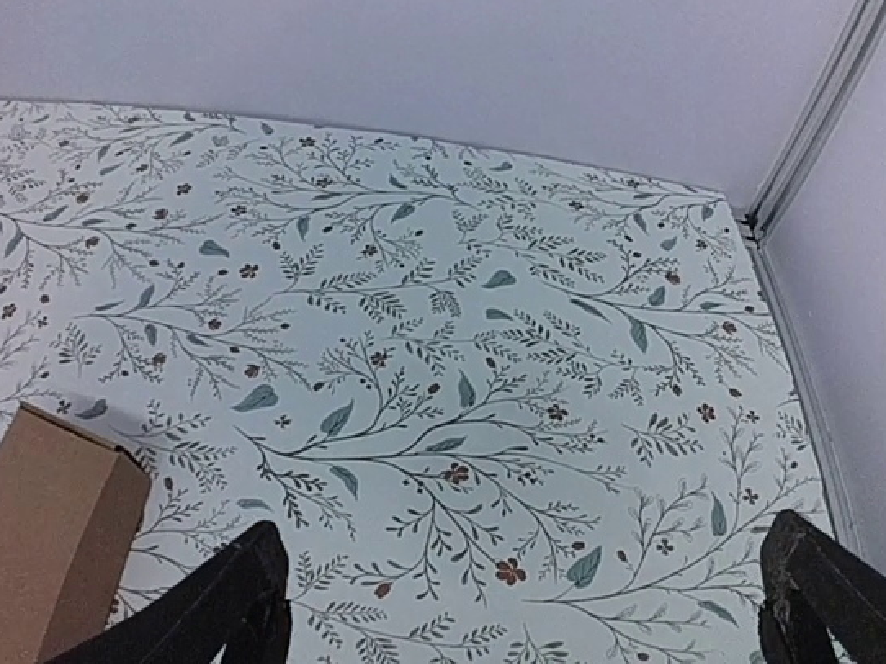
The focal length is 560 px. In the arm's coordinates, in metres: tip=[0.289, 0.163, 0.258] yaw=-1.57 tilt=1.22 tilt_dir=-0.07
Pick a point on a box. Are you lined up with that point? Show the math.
Box: pixel (69, 493)
Where the gripper would land if lowered vertically: (445, 657)
Error right in the image ≈ -0.228 m
Error up in the image ≈ 0.044 m
Image right, in the arm's axes = (cos(yaw), sin(yaw)) = (cos(-1.57), sin(-1.57)) = (0.001, -1.000)
Image up, in the arm's axes = (-sin(yaw), cos(yaw)) = (1.000, 0.001)
Move = error right × image right + error up × image up = -0.228 × (0.001, -1.000) + 0.044 × (1.000, 0.001) = (0.044, 0.228) m
Goal = tip + move = (0.289, 0.163) + (0.044, 0.228) = (0.333, 0.391) m
Length of the move = √(0.044² + 0.228²) = 0.232 m
Lined up (within 0.02 m)? 0.232 ≥ 0.02, so no
